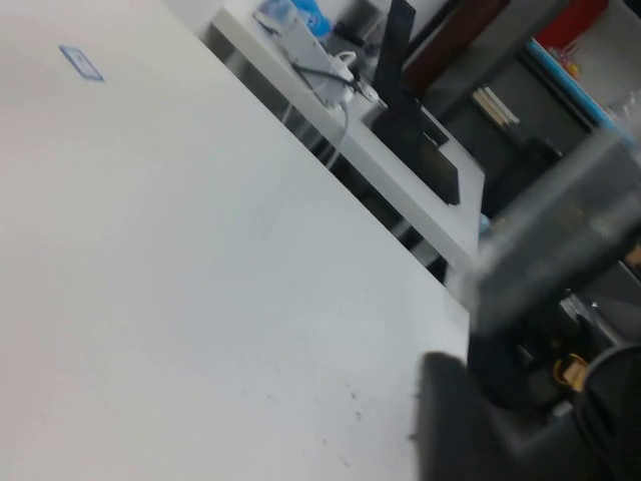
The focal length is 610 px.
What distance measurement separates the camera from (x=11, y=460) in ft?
0.776

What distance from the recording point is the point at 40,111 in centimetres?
43.5

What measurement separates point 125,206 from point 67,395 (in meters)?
0.175

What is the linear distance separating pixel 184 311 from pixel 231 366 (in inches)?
1.81

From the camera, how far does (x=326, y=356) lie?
0.451 meters

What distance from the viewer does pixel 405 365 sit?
1.754ft

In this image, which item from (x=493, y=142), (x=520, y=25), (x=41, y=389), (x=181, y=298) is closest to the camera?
(x=41, y=389)

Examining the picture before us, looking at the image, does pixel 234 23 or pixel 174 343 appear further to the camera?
pixel 234 23

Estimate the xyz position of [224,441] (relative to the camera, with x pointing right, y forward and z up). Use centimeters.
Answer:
(-5.1, 31.7, -10.2)

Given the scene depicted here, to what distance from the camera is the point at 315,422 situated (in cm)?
38.2

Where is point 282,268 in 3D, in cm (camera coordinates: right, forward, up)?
(-3.4, 51.5, -2.0)

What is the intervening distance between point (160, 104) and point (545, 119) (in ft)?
7.892

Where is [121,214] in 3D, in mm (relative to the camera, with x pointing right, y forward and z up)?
(-135, 411, 20)

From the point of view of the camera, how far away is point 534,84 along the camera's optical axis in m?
2.627

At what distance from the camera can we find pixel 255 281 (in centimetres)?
46.7

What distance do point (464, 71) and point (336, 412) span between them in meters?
1.249

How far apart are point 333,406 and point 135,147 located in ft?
0.840

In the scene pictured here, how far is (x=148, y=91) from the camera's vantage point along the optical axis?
0.585 metres

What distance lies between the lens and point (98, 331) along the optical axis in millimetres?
317

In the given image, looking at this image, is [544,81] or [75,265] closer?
[75,265]

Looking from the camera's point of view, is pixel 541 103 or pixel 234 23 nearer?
pixel 234 23

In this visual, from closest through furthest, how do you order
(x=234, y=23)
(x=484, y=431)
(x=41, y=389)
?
(x=484, y=431) < (x=41, y=389) < (x=234, y=23)

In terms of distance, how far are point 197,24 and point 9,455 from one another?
807mm
